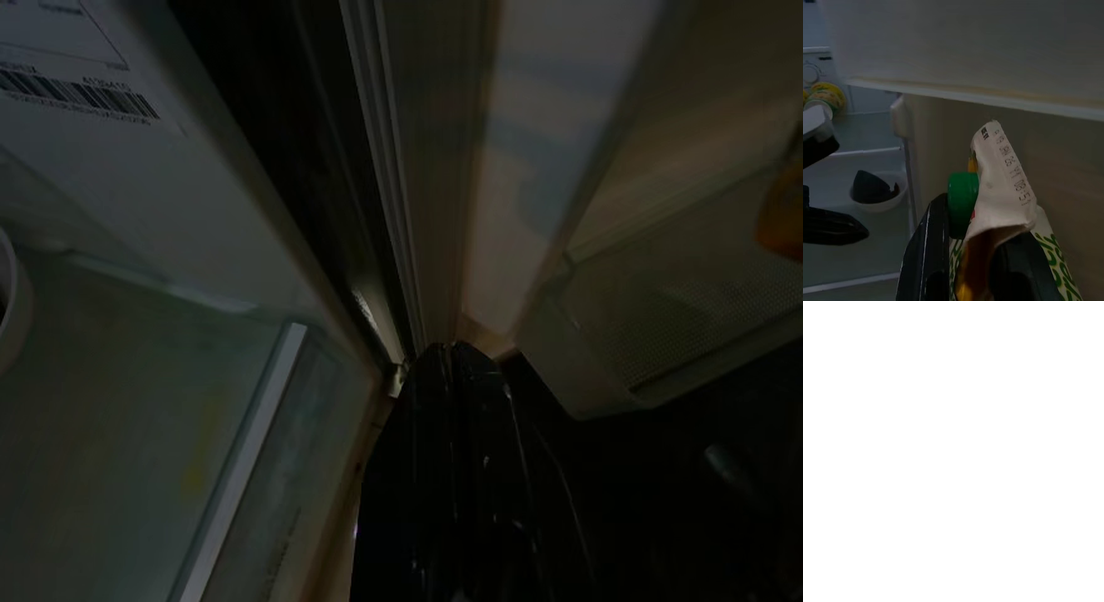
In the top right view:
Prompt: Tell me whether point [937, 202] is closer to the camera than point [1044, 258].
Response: nope

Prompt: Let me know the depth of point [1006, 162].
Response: 8.1 centimetres

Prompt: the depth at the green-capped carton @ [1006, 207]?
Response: 7.0 centimetres

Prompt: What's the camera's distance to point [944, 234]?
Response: 7.4 centimetres

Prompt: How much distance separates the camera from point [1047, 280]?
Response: 6.3 centimetres

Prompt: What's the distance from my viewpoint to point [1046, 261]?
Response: 6.7 centimetres

